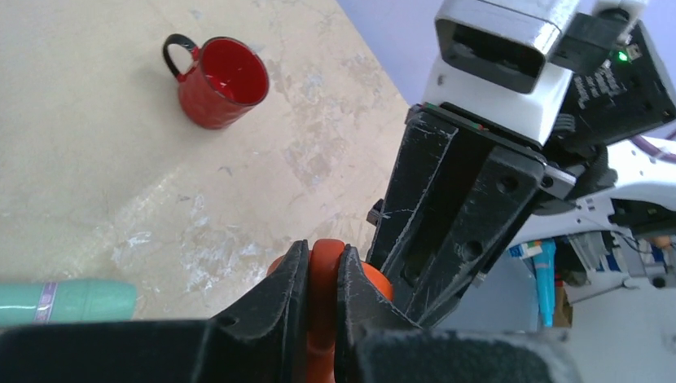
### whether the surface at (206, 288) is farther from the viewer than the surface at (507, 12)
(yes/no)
yes

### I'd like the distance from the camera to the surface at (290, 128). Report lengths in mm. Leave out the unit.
559

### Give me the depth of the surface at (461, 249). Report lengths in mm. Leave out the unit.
154

